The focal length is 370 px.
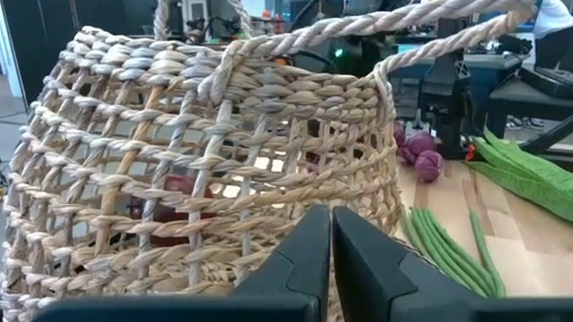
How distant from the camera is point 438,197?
0.49 m

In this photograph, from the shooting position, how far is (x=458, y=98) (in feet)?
2.11

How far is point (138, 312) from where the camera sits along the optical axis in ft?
0.11

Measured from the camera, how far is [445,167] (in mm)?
584

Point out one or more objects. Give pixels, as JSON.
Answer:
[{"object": "basket", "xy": [194, 142]}]

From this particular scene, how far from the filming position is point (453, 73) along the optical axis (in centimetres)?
62.3

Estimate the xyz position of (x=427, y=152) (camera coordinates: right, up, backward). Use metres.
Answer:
(0.223, 0.014, -0.575)

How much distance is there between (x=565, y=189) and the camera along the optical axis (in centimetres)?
44.6

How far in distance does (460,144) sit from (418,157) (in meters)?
0.11

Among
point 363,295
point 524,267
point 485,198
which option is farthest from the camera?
point 485,198

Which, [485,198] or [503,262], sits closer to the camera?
[503,262]

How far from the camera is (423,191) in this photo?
1.683ft

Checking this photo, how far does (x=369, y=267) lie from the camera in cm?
6.9

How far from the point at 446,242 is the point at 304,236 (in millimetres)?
335

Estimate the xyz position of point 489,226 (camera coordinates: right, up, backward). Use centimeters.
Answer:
(23.9, -7.7, -42.2)

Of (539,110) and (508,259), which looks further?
(539,110)

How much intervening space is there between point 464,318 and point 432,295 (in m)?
0.02
